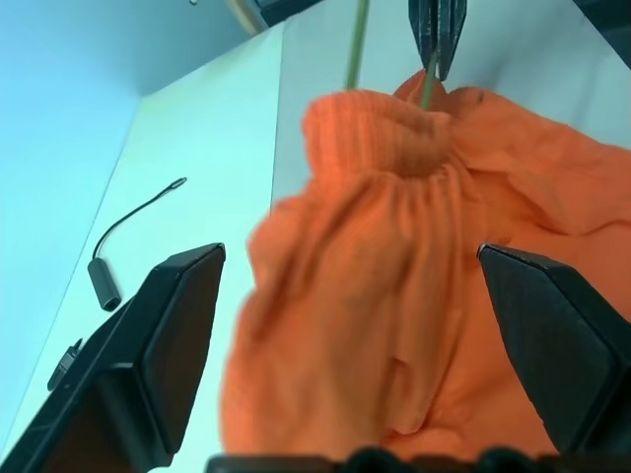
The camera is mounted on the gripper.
* **the point at (124, 214) distance to camera (cm):** 62
* **straight-line distance the point at (529, 304) to the point at (288, 66) (cm):** 60
* **camera range to the point at (229, 179) (cm):** 53
* **3D distance between the point at (161, 268) and the point at (229, 179) (cm):** 46
* **point-to-point distance the point at (35, 318)–the point at (535, 156) (cm):** 66
* **the point at (535, 156) distance from viewpoint (cm):** 30
* **the point at (161, 268) or the point at (35, 318) farther away:** point at (35, 318)
